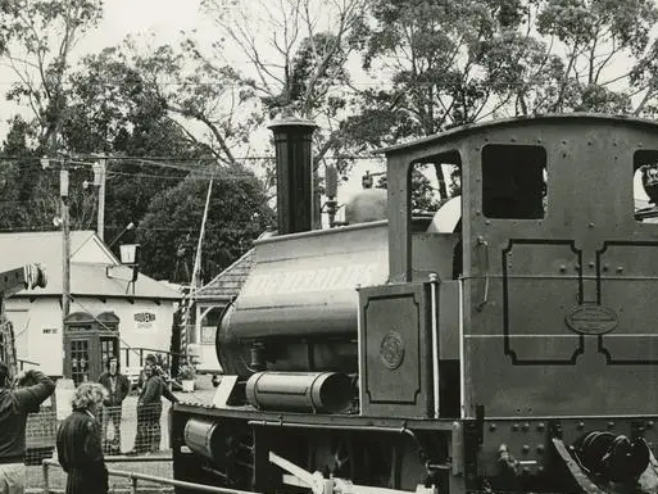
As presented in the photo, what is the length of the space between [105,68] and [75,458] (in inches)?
1719

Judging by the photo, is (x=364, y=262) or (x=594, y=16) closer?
(x=364, y=262)

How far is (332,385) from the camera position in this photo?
11533mm

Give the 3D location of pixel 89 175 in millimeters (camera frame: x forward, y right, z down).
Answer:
(57305, -9933, -2975)

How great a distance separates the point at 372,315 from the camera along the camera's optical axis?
10584 mm

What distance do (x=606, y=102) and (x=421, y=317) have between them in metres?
30.5

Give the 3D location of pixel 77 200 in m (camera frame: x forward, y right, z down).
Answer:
(58.72, -10.68, -1.96)

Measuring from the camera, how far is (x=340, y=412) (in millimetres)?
11526

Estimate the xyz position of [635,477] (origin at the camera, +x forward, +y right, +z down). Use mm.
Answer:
(9610, 2126, 1601)

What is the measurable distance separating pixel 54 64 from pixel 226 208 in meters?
8.16

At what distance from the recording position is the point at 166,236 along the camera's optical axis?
54.2m

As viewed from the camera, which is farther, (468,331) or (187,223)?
(187,223)

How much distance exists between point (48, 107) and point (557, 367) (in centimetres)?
4445

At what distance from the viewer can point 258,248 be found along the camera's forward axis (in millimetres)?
13535

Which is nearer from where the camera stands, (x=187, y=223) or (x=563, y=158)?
(x=563, y=158)

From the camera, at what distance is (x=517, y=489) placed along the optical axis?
975cm

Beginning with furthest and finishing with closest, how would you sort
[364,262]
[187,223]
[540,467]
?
1. [187,223]
2. [364,262]
3. [540,467]

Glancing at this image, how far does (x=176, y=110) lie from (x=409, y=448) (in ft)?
132

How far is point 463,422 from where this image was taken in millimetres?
9541

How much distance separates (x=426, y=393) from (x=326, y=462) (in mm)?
2114

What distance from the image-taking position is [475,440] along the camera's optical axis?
9.56 meters

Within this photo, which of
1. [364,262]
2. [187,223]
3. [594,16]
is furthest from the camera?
[187,223]

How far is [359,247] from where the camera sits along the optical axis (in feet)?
38.1
